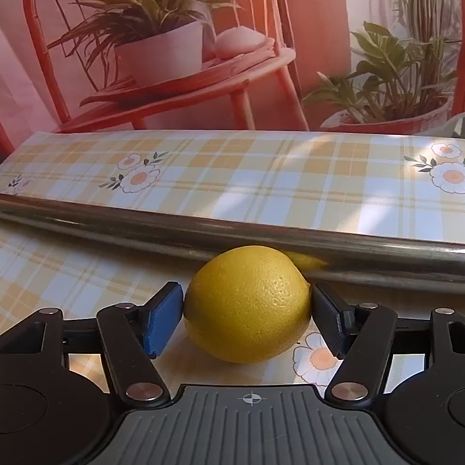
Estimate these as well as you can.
| the lemon @ (x=246, y=306) measured width | 49 mm |
| Euclidean distance the long metal rod @ (x=340, y=257) to the lemon @ (x=246, y=306) | 70 mm |
| depth reading for the long metal rod | 170 mm |
